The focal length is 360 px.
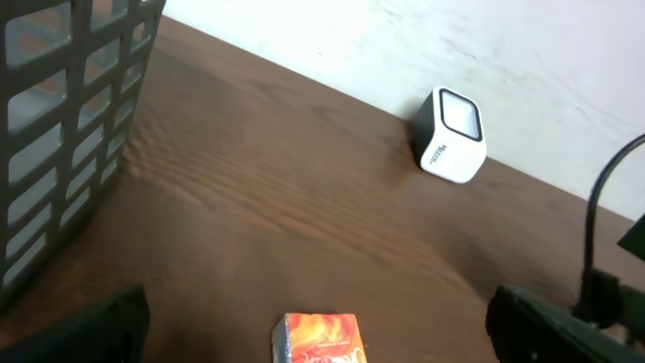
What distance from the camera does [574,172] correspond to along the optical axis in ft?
2.213

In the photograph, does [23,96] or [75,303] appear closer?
[23,96]

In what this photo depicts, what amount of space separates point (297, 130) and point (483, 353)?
30.1 centimetres

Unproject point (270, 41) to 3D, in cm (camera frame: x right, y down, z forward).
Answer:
(-8.0, -21.6, 54.2)

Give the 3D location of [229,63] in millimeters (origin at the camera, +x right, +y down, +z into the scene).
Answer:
(-130, -164, 490)

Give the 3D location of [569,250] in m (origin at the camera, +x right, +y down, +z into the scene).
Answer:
(0.358, 0.101, 0.519)

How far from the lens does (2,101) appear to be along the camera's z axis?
0.090 m

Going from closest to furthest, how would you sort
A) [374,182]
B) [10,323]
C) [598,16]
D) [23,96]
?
[23,96], [10,323], [374,182], [598,16]

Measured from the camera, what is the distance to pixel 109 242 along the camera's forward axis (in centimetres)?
23.3

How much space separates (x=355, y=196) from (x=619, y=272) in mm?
449

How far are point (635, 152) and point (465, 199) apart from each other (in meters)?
0.404

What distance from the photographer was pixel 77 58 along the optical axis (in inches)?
4.49

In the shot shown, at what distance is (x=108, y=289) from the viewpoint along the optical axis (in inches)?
8.34

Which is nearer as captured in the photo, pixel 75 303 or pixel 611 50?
pixel 75 303

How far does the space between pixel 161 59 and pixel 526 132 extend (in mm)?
593

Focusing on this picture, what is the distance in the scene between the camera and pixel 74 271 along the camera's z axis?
8.26 inches

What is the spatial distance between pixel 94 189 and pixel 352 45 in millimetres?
440

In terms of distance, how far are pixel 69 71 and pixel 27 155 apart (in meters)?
0.036

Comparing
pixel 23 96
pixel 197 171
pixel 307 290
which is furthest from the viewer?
pixel 197 171

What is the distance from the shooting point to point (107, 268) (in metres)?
0.220

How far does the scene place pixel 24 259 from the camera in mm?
158

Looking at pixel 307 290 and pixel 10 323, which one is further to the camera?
pixel 307 290

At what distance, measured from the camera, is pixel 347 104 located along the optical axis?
56.0 cm
